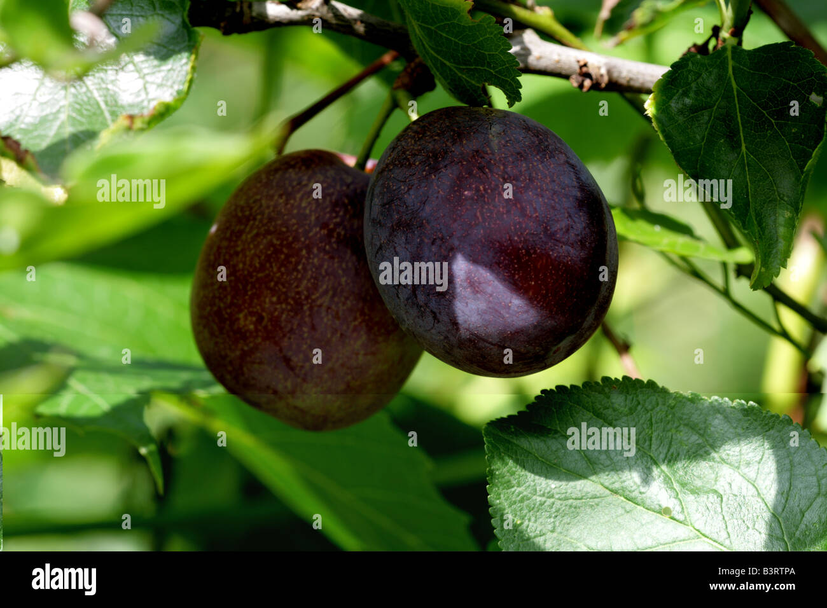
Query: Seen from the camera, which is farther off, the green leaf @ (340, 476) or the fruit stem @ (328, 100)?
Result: the green leaf
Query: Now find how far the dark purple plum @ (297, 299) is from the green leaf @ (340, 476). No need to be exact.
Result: 6 centimeters
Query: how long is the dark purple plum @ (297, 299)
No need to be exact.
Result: 4 centimeters
